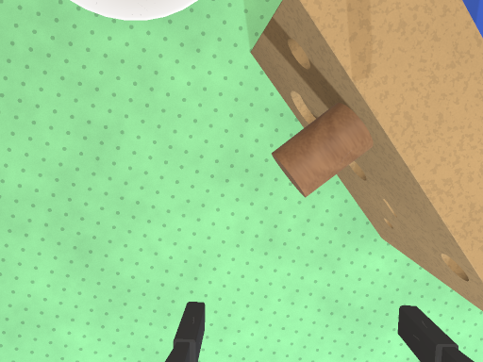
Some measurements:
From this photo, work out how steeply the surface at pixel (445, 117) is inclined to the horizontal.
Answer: approx. 0 deg
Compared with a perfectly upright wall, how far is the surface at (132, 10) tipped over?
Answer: approx. 68 deg
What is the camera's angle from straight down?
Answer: approx. 12 deg
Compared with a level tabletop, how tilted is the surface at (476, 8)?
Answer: approx. 0 deg
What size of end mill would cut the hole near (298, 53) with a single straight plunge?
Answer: approx. 21 millimetres
